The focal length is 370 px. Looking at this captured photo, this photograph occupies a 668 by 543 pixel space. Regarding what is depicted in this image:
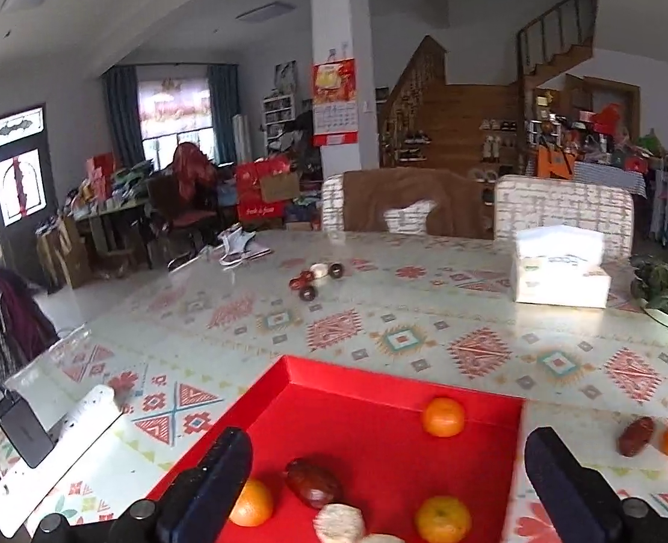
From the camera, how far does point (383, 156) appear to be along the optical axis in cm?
340.0

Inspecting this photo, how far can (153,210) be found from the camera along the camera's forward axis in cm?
325.6

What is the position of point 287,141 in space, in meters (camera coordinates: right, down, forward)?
(-0.409, -1.097, 2.986)

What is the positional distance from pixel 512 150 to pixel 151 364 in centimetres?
344.9

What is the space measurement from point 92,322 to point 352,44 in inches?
100.20

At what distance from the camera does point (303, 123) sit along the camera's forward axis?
9.472 ft

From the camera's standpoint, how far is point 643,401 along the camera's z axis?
9.96 inches

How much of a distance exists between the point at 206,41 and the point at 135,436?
6891mm

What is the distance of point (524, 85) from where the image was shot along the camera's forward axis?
2971 mm

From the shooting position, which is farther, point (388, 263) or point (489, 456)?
point (388, 263)

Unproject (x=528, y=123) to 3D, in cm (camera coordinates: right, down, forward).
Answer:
(150.2, -126.6, 253.3)

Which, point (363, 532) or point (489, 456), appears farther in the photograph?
point (489, 456)

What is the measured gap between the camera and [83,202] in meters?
3.727

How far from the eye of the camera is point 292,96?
637.0 centimetres

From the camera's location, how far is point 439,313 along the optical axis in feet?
1.555

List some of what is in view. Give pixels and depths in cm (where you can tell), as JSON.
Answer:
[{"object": "tissue box", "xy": [561, 277], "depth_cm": 43.4}, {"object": "red tray", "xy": [330, 403], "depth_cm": 33.1}, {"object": "dark red date", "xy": [312, 483], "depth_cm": 22.1}, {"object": "white power strip", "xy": [53, 457]}]

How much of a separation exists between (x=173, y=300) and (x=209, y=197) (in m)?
3.238

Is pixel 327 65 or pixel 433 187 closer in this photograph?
pixel 433 187
